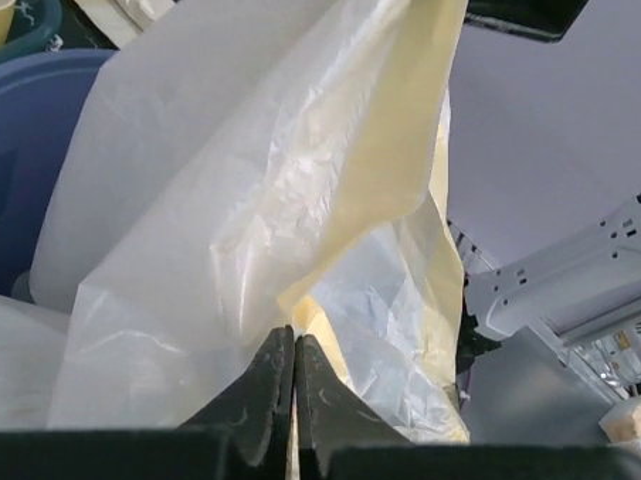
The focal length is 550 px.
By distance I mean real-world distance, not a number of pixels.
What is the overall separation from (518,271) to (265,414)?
0.516 metres

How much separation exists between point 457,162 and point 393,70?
0.739 m

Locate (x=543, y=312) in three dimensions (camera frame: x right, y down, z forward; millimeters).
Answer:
(221, 72, 549)

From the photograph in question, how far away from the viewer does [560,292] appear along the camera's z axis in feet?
1.721

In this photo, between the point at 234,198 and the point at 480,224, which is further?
the point at 480,224

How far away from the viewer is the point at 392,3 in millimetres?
151

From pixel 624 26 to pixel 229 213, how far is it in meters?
0.708

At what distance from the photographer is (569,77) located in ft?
2.433

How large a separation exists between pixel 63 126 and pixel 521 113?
0.647 meters

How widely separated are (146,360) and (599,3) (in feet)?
2.362

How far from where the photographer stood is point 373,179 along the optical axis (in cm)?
16.8

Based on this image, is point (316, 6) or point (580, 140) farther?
point (580, 140)

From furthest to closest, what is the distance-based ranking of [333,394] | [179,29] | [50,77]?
[50,77] → [179,29] → [333,394]

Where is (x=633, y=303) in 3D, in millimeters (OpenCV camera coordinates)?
(482, 99, 856)

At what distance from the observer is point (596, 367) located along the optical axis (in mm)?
944

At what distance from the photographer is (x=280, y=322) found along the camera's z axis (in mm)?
154

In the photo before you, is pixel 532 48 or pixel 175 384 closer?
pixel 175 384

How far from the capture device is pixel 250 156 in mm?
150

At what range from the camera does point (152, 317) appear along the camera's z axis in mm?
157

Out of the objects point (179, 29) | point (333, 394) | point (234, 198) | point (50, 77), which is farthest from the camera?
point (50, 77)

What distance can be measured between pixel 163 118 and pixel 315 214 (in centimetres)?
7.2

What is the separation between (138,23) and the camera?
0.738 m

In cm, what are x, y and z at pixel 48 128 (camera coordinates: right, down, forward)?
(-15.9, -6.5, 32.0)
